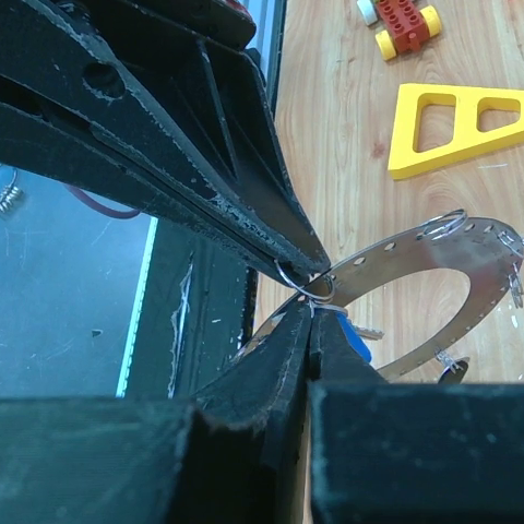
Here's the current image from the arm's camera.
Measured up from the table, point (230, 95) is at twenty-four centimetres.
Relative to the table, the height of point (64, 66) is twenty-nine centimetres.
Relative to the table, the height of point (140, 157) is twenty-seven centimetres.
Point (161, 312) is zero centimetres above the table.
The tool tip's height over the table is twenty-one centimetres.
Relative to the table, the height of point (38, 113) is twenty-eight centimetres.
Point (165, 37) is twenty-seven centimetres above the table.
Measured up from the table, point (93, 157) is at twenty-seven centimetres.
